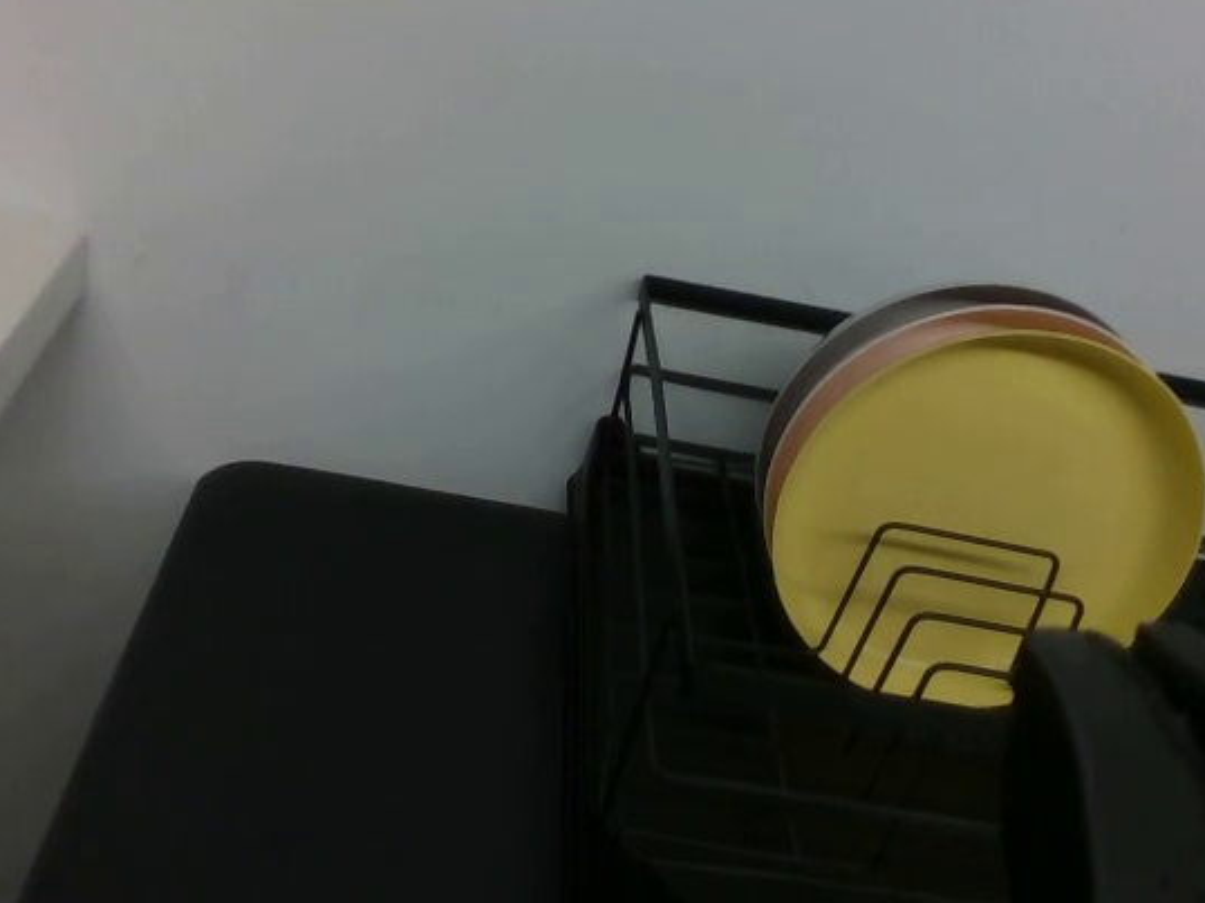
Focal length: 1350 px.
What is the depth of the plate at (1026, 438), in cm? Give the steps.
Actual span ≈ 19.7 cm
Edges: (773, 555), (1198, 454)
Span in pixels = √((1198 - 773)² + (555 - 454)²) = 437 px
Depth = focal length · actual span / span in pixels = 1350 · 19.7 / 437 = 60.9 cm
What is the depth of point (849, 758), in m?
0.622
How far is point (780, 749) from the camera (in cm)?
61.5
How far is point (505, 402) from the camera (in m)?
0.755
